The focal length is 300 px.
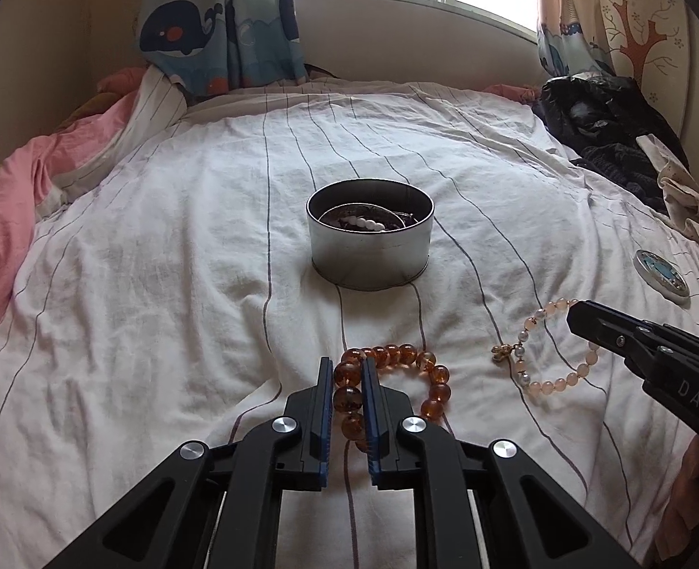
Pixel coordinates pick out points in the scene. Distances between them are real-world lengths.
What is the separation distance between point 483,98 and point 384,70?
1.200 feet

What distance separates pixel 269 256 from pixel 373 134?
0.421 metres

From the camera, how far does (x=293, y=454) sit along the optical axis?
71mm

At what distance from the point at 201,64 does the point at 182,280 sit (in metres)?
0.848

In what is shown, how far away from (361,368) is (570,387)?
14.6 centimetres

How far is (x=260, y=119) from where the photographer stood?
0.603m

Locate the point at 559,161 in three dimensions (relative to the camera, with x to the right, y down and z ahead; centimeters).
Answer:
(46.5, -27.4, 50.4)

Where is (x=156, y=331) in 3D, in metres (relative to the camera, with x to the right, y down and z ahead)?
(-0.121, 0.029, 0.158)

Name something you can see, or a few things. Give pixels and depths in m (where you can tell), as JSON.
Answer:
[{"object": "white striped bedsheet", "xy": [150, 266], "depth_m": 0.198}, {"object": "round silver tin", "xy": [370, 240], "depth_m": 0.191}, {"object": "amber bead bracelet", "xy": [435, 371]}]

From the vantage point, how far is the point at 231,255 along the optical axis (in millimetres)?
215

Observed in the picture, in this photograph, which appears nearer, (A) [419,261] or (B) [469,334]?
(B) [469,334]

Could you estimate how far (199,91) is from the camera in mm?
678

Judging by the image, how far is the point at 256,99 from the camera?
2.186 ft

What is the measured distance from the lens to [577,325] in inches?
5.07

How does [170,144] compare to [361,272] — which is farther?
[170,144]

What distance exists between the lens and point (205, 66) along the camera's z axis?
0.638m

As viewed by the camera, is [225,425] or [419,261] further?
[419,261]

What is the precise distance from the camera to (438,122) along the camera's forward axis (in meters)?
0.648
